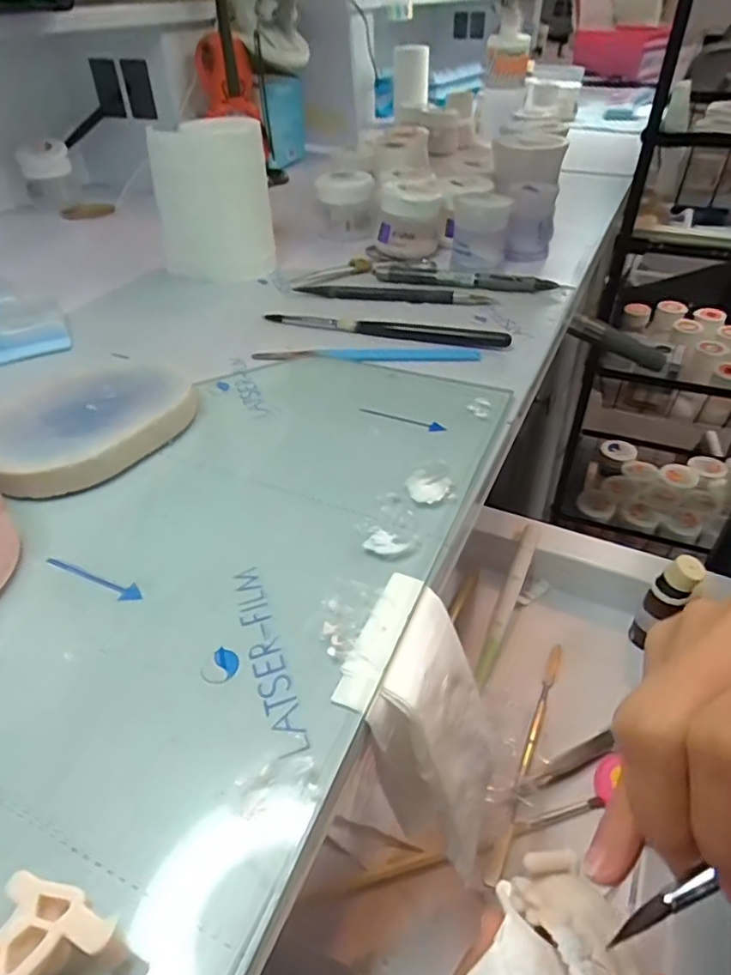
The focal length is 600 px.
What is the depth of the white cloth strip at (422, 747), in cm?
23.7
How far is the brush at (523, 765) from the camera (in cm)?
35.5
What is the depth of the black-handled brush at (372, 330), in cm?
39.1
